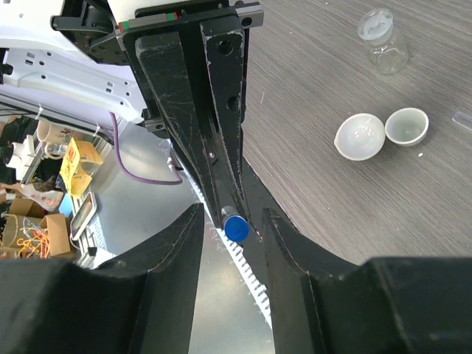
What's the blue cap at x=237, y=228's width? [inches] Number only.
0.5
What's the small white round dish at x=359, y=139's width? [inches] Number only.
2.5
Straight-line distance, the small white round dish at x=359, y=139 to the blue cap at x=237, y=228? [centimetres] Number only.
30.5
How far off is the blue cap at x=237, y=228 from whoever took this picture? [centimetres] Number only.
15.2
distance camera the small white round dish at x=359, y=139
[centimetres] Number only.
39.5
